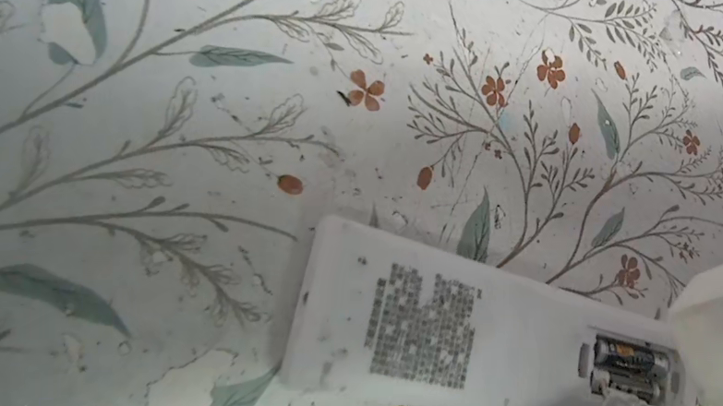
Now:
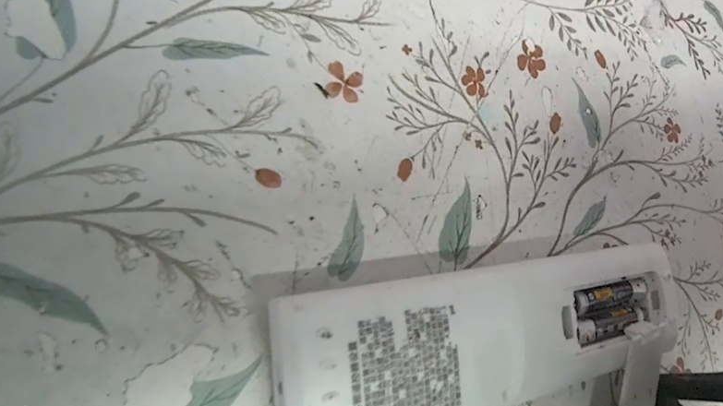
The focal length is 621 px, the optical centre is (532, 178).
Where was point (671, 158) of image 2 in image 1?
[690, 170]
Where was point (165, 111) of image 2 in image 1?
[191, 117]
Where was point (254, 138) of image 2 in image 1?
[277, 145]
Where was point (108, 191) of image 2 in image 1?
[134, 195]
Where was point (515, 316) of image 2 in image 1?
[531, 337]
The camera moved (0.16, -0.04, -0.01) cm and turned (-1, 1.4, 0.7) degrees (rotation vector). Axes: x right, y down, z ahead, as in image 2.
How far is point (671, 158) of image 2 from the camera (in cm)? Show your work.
Same point in image 1: (690, 170)
Lens distortion: small
Corrected for the turn = (690, 170) rotated by (1, -1.4, -0.7) degrees = (674, 157)
Shift in x = 674 - 671 = 3 px, too small to triangulate
Depth ≈ 34.3 cm
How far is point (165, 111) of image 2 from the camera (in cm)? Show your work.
Same point in image 1: (191, 117)
Lens distortion: small
Corrected for the turn = (191, 117) rotated by (1, -1.4, -0.7) degrees = (170, 109)
Shift in x = 170 - 165 = 5 px, too small to triangulate
Depth ≈ 18.1 cm
